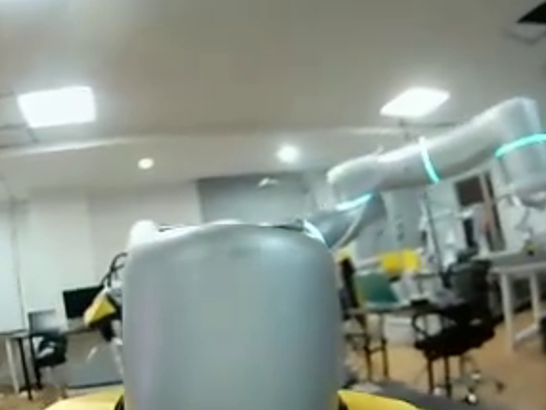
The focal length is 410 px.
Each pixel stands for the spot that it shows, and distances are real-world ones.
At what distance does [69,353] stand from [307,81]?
395.0 centimetres

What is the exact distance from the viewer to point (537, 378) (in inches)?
85.06

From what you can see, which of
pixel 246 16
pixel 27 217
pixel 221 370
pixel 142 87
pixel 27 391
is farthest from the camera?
pixel 27 217

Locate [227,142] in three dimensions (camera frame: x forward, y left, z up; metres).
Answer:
(4.525, 0.513, 0.704)

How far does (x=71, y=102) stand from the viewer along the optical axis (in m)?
2.90

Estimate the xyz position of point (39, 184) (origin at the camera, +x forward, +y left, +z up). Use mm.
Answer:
(4362, 2834, 269)

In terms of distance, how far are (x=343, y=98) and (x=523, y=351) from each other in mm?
2961

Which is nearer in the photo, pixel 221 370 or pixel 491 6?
pixel 221 370

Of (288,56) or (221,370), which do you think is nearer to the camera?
(221,370)

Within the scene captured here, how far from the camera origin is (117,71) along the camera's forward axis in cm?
271.6

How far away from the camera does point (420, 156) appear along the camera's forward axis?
2.535 feet

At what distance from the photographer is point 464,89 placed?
13.493 feet

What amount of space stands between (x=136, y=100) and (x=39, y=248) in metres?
2.60

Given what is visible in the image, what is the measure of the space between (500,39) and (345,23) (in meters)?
1.57

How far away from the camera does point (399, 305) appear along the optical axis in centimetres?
231.0

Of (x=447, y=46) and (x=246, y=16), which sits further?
(x=447, y=46)

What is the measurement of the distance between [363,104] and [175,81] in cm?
212.5

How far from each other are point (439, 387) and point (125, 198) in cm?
422.7

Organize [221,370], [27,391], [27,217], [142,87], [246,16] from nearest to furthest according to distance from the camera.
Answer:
[221,370]
[246,16]
[142,87]
[27,391]
[27,217]

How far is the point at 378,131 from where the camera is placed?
5.12 metres

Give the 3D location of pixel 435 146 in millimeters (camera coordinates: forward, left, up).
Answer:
(756, -324, 117)

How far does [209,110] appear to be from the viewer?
12.412ft

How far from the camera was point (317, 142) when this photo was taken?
201.16 inches
